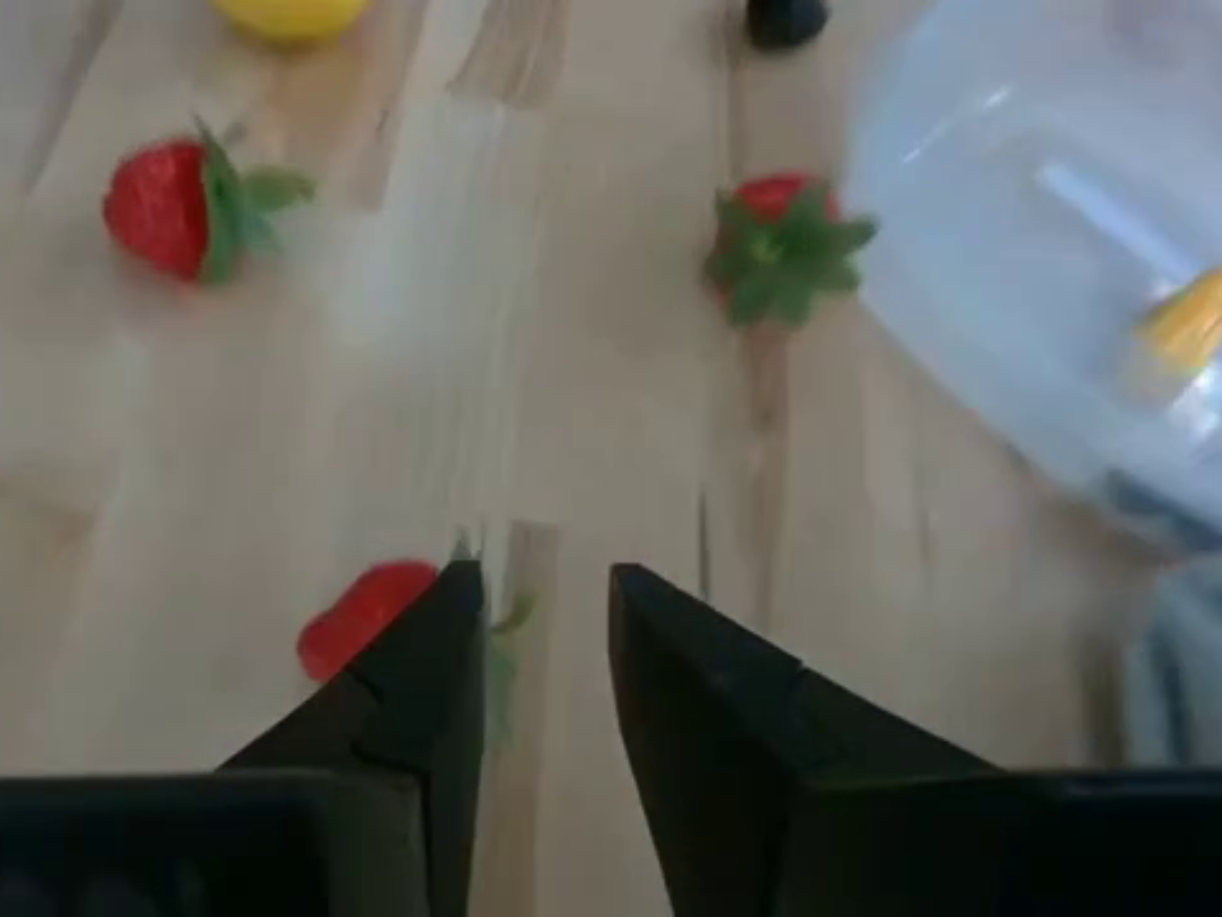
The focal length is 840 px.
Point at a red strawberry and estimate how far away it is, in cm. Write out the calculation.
Pixel: (365, 602)
Opposite edges: (304, 665), (416, 561)
Apparent span = sqrt((416 - 304)**2 + (665 - 561)**2) = 153 px
Real span ~ 3.0 cm
Depth = focal length * real span / apparent span = 840 * 3.0 / 153 = 16.5 cm
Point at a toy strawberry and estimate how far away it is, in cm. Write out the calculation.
Pixel: (189, 207)
Opposite edges: (121, 166), (274, 246)
Apparent span = sqrt((274 - 121)**2 + (246 - 166)**2) = 173 px
Real span ~ 3.9 cm
Depth = focal length * real span / apparent span = 840 * 3.9 / 173 = 18.9 cm
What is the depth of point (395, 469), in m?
0.187
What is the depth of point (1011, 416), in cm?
21.1
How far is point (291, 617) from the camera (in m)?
0.170
